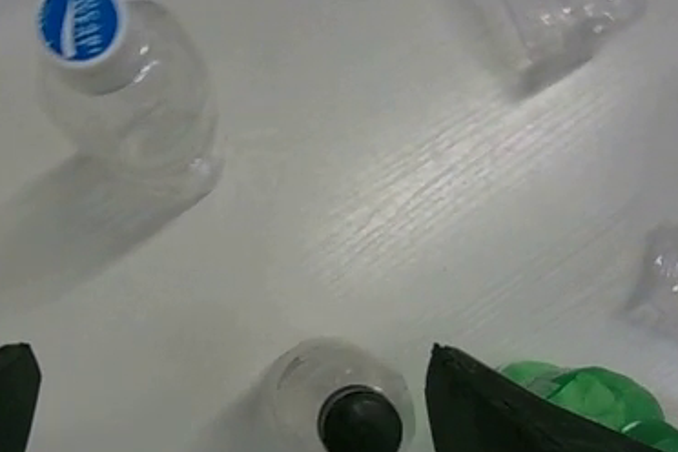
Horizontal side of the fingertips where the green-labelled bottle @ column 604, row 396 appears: right
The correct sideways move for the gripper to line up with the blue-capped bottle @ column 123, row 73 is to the left.
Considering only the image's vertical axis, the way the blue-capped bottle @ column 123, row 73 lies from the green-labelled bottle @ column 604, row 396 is up.
